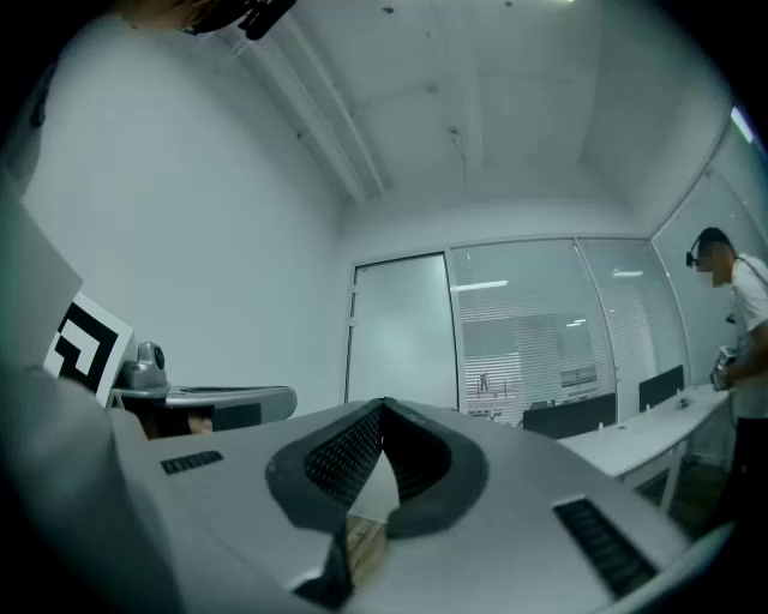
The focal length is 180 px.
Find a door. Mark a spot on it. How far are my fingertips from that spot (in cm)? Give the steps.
Where the fingertips would meet: pixel (373, 393), depth ≈ 10.7 cm
Door: pixel (401, 341), depth ≈ 140.4 cm
Forward = object depth - fingertip depth = 140.4 - 10.7 = 129.7 cm
Right of the fingertips ≈ 13.8 cm
Down from the fingertips ≈ 20.7 cm
Distance = sqrt(forward^2 + right^2 + down^2) = sqrt(129.7^2 + 13.8^2 + 20.7^2) = 132.1 cm
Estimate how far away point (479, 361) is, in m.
1.145
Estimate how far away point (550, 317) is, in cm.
104.2
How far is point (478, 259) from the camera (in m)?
1.382
